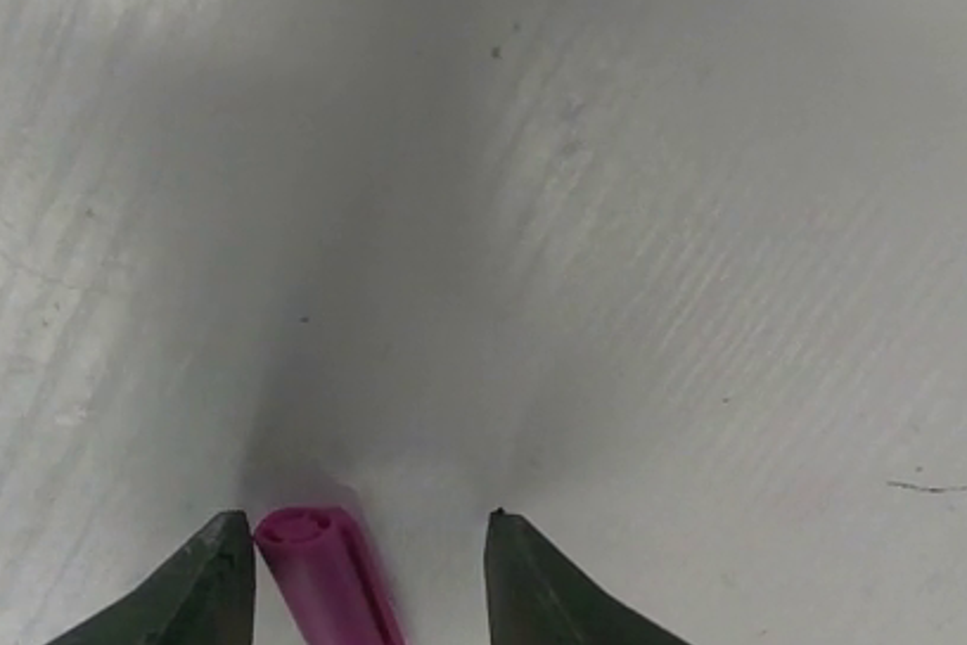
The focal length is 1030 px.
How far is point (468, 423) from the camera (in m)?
0.150
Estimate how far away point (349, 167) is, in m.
0.131
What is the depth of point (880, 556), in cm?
16.6
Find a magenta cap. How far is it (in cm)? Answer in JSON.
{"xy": [314, 539], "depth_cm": 14.9}
